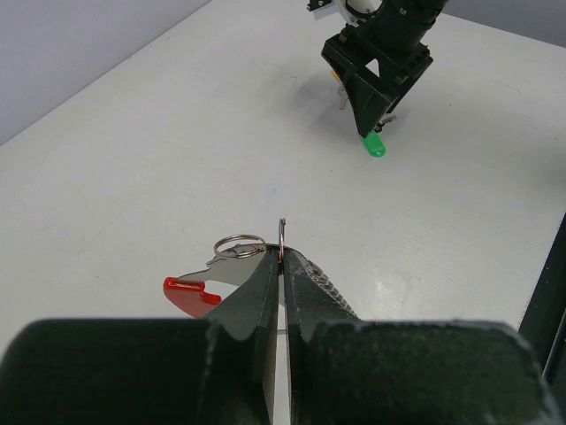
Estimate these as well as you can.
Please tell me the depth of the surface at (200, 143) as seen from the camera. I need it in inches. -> 19.5 inches
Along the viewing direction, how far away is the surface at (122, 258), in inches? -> 16.0 inches
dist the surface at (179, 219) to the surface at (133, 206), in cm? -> 6.7 centimeters
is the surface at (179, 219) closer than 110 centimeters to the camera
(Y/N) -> Y
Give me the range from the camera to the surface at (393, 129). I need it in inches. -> 19.0 inches
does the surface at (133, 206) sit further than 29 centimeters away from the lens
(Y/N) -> Y
